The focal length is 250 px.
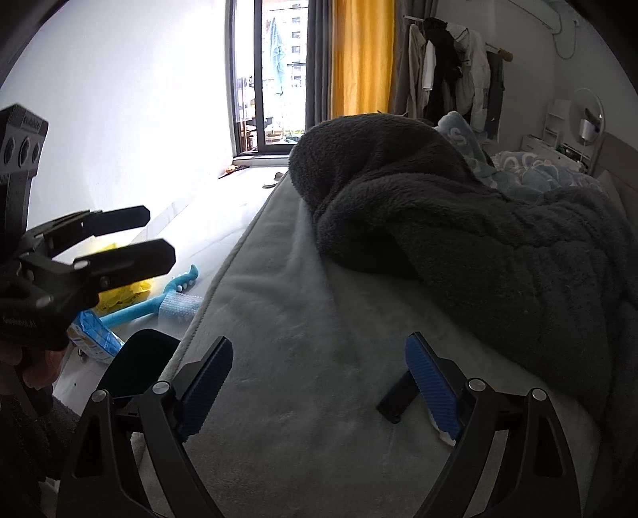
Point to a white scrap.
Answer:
[450, 441]

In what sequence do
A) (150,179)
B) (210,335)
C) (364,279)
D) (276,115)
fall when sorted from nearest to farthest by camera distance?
(210,335), (364,279), (150,179), (276,115)

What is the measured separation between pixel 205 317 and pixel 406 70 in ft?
5.656

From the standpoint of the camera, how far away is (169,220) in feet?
4.221

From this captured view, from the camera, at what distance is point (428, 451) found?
5.12 inches

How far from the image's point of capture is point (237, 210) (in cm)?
136.0

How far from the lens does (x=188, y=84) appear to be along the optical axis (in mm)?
1133

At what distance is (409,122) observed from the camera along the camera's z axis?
27.1 centimetres

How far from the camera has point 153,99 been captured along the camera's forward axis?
88.4cm

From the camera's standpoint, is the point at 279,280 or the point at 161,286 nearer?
the point at 279,280

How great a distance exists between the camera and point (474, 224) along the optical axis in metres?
0.207

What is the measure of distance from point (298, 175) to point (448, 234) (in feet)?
0.742

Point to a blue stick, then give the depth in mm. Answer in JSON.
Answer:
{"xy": [152, 303], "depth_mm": 736}

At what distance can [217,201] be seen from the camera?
1.471m

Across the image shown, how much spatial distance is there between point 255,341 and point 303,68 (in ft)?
7.444

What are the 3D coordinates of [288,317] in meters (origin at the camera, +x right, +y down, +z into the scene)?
(-0.029, 0.046, 0.228)

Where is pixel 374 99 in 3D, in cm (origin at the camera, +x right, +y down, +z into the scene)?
(41.2, -124.5, 145.4)

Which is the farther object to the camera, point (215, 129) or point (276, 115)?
point (276, 115)

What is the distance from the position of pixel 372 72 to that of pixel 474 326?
186.5 cm
